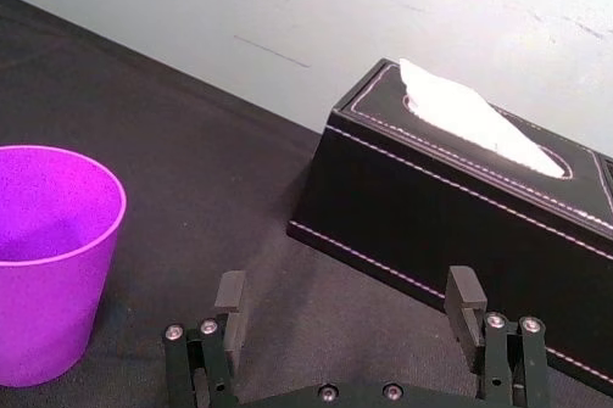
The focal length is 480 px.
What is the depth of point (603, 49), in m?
0.556
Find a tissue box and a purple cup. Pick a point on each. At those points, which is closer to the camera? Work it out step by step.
Tissue box: pixel (592, 251), depth: about 24.7 cm
Purple cup: pixel (21, 219), depth: about 20.0 cm
Depths: 20.0 < 24.7
Closer to the camera: purple cup
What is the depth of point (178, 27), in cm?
72.9
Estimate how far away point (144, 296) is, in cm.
24.4
